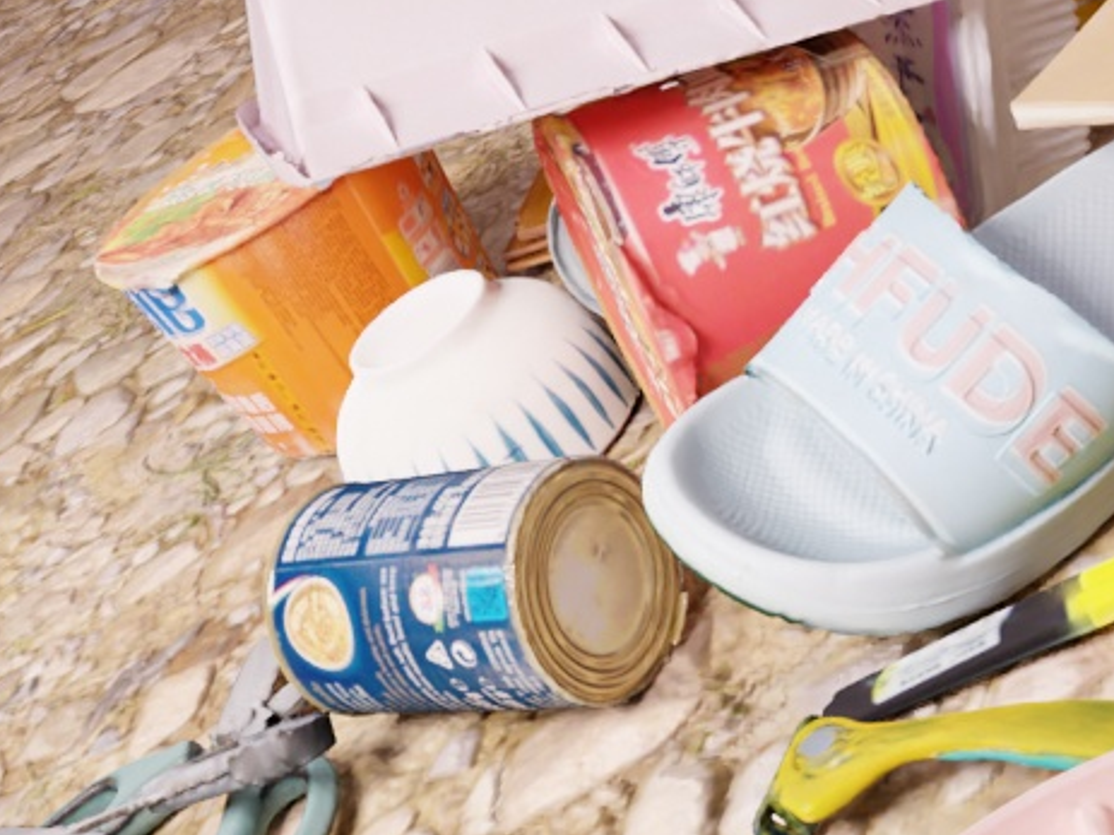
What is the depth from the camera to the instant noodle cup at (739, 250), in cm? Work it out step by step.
Edge pixels: (581, 281), (908, 98)
Real span across the line of sight ≈ 12.4 cm
Span in the image = √((908 - 581)² + (281 - 98)²) = 375 px
Focal length ≈ 2210 px
Distance from the camera = focal length × real span / span in the image = 2210 × 12.4 / 375 = 73.1 cm
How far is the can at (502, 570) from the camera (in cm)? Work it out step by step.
Edge pixels: (267, 599), (685, 575)
Real span across the line of sight ≈ 12.8 cm
Span in the image = √((685 - 267)² + (599 - 575)²) = 419 px
Distance from the camera = focal length × real span / span in the image = 2210 × 12.8 / 419 = 67.5 cm
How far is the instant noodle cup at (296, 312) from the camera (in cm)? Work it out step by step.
Edge pixels: (204, 379), (431, 152)
Real span across the line of sight ≈ 13.6 cm
Span in the image = √((431 - 204)² + (379 - 152)²) = 321 px
Distance from the camera = focal length × real span / span in the image = 2210 × 13.6 / 321 = 93.6 cm
